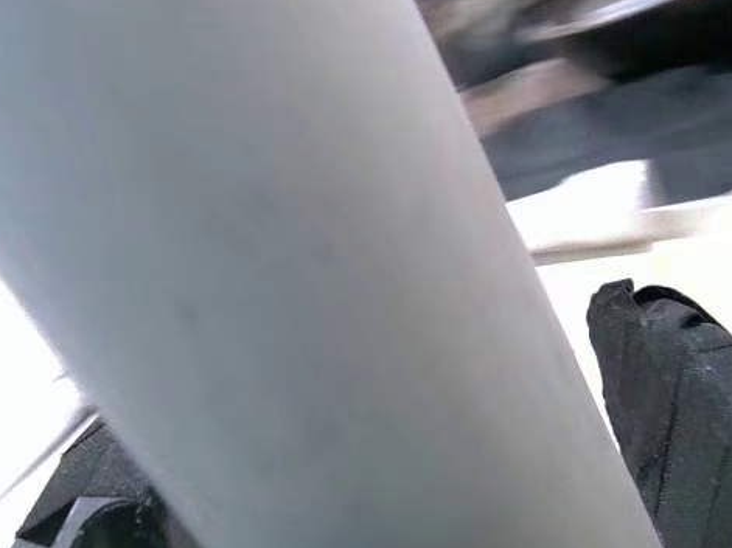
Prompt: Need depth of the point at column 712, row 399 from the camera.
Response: 6.6 centimeters

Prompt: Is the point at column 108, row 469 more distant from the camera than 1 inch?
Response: yes

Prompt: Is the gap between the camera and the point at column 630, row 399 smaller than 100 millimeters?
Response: yes

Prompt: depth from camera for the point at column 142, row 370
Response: 5.3 centimeters

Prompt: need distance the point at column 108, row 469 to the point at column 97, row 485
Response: 0.2 centimeters

